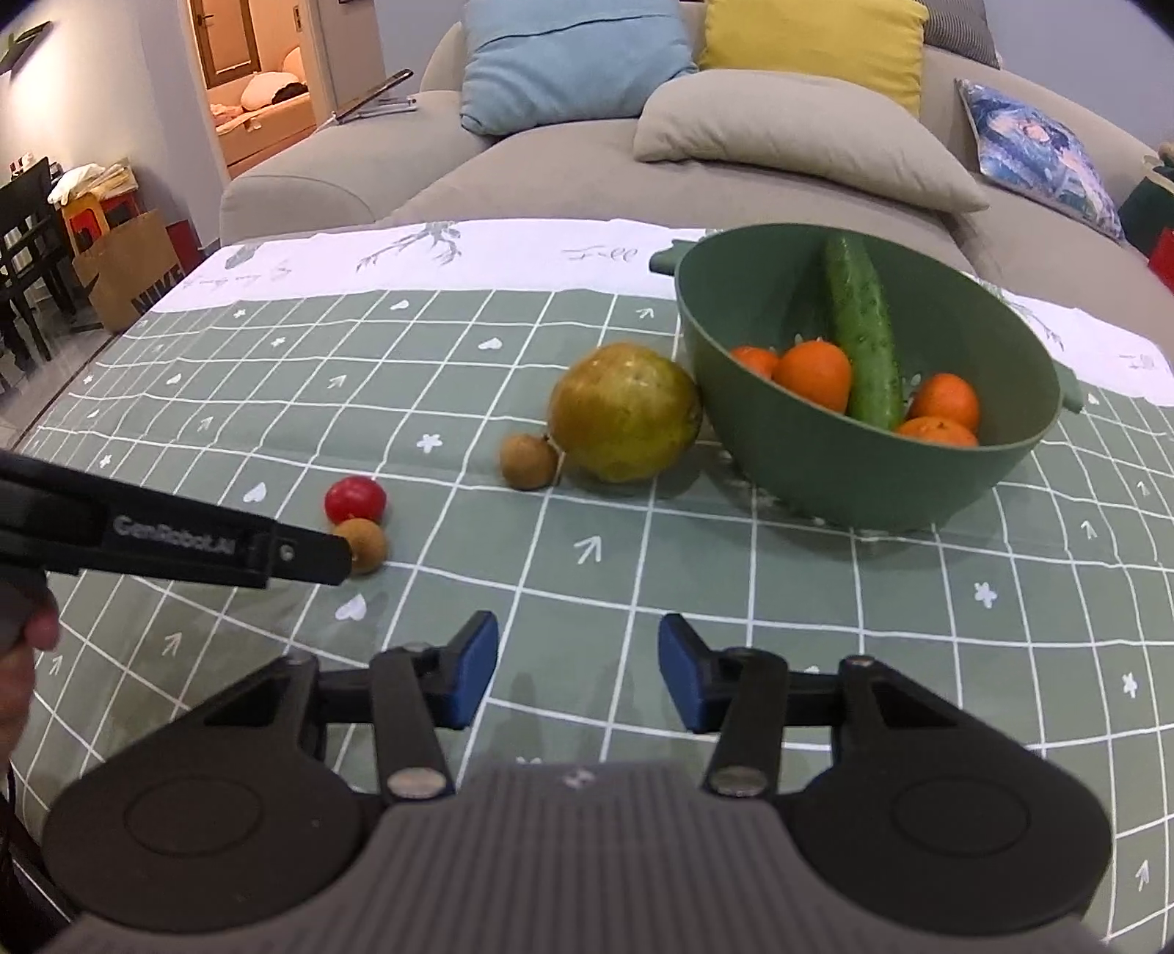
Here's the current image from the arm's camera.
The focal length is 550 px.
(1) Tell me how wide the brown longan is.
Solution: It's about 28 millimeters across.
(2) Teleop here, how wide is the large yellow-green pear so I can set the jaws?
Solution: Roughly 65 millimeters.
(3) Tell me the distance from the viewpoint to the large yellow-green pear.
Solution: About 222 millimeters.
(4) Do you think the red tomato or the grey sofa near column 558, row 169 is closer to the camera?
Solution: The red tomato is closer.
(5) Where along the depth axis is the brown longan, counting from the camera?
Solution: Roughly 254 millimeters from the viewpoint.
(6) Please report the distance between the lens and the green bowl.
Solution: Somewhere near 213 millimeters.
